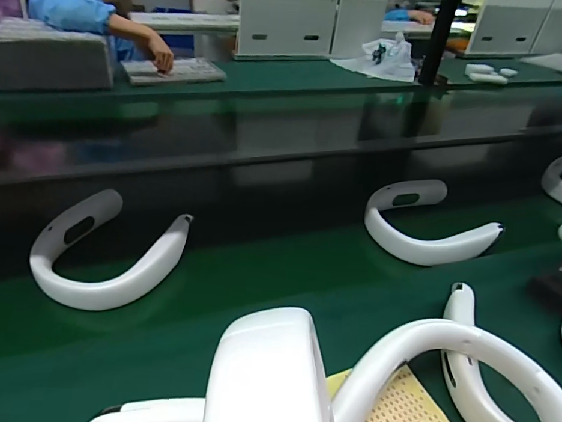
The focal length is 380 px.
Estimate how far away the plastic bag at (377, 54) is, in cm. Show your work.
Edges: (330, 61), (404, 36)
True span ~ 32.1 cm
Span in pixels = sqrt((404 - 330)**2 + (61 - 36)**2) = 78 px
Depth = focal length * true span / span in pixels = 380 * 32.1 / 78 = 156.4 cm
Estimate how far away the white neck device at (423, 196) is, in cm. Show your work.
Edges: (364, 226), (503, 226)
True span ~ 24.2 cm
Span in pixels = 503 - 364 = 139 px
Depth = focal length * true span / span in pixels = 380 * 24.2 / 139 = 66.2 cm
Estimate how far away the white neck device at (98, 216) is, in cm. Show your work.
Edges: (30, 249), (183, 249)
True span ~ 22.3 cm
Span in pixels = 183 - 30 = 153 px
Depth = focal length * true span / span in pixels = 380 * 22.3 / 153 = 55.4 cm
